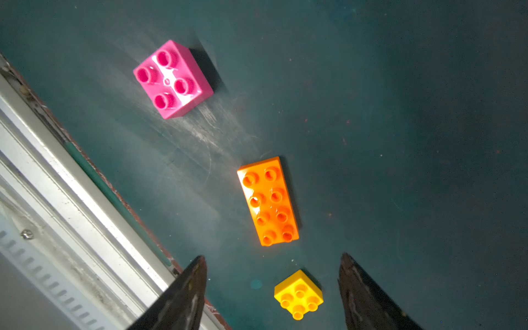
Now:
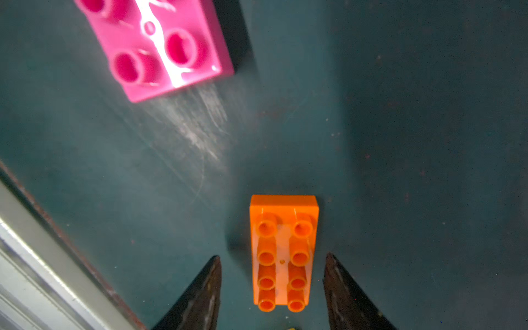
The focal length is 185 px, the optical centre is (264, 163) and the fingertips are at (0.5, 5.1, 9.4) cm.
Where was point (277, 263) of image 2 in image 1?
[262, 205]
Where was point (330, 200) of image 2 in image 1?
[292, 157]
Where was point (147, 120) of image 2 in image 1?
[174, 131]
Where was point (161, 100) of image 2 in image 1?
[179, 118]
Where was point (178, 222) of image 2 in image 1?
[202, 194]
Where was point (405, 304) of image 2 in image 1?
[381, 232]
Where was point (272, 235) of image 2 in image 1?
[253, 185]
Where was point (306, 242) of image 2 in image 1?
[276, 184]
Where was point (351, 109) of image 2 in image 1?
[285, 93]
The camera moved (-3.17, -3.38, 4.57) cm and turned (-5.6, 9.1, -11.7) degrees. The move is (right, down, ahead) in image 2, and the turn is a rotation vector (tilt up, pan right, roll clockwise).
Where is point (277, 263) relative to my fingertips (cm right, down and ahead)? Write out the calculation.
Same point in image 1: (262, 205)
Lens distortion: small
Corrected for the turn = (262, 205) rotated by (5.6, -9.1, 11.7) degrees = (226, 183)
Parallax in y = 183 - 263 = -80 px
Pixels from centre = 183 - 163 = 20 px
Depth = (focal length * move down - pixels from centre * move ahead) / parallax = (185 * (-3.38) - 20 * 4.57) / (-80) = (-625.3 - 91.4) / (-80) = -716.7 / (-80) = 9.0 cm
Right of the camera ≈ 0.7 cm
Down from the camera ≈ 4.5 cm
From the fingertips = (right, down, depth) - fingertips = (0.7, 4.5, 9.0) - (0.5, 5.1, 9.4) = (0.2, -0.6, -0.4) cm
Between the fingers? yes
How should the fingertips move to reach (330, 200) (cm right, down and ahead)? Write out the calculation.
Same point in image 1: (292, 157)
Lens distortion: small
Corrected for the turn = (292, 157) rotated by (5.6, -9.1, 11.7) degrees = (265, 142)
Parallax in x = 265 - 330 = -65 px
Pixels from centre = 265 - 264 = 1 px
Depth = (focal length * move right - pixels from centre * move ahead) / parallax = (185 * (-3.17) - 1 * 4.57) / (-65) = (-586.45 - 4.57) / (-65) = -591.02 / (-65) = 9.1 cm
Right of the camera = (x - centre x) * depth / focal length = (330 - 264) * 9.1 / 185 = 3.2 cm
Down from the camera = (y - centre y) * depth / focal length = (200 - 163) * 9.1 / 185 = 1.8 cm
From the fingertips = (right, down, depth) - fingertips = (3.2, 1.8, 9.1) - (0.5, 5.1, 9.4) = (2.7, -3.3, -0.3) cm
Between the fingers? no
